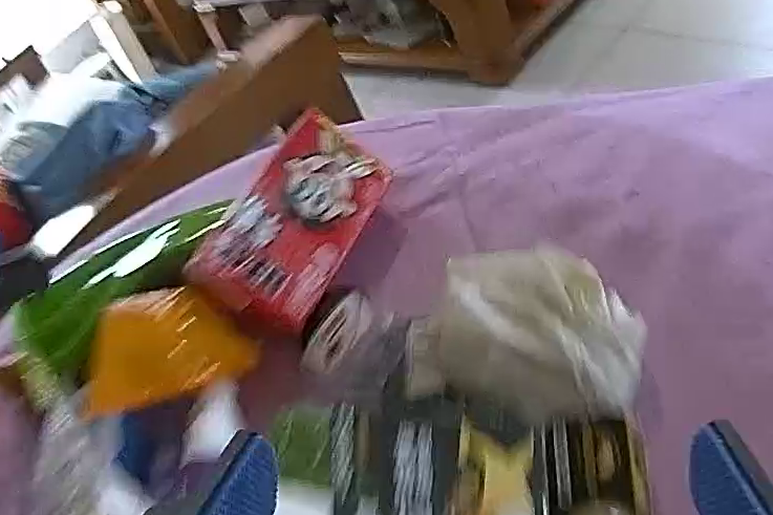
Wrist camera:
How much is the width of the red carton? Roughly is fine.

5 centimeters

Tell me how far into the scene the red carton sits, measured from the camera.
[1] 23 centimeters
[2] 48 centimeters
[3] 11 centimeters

1

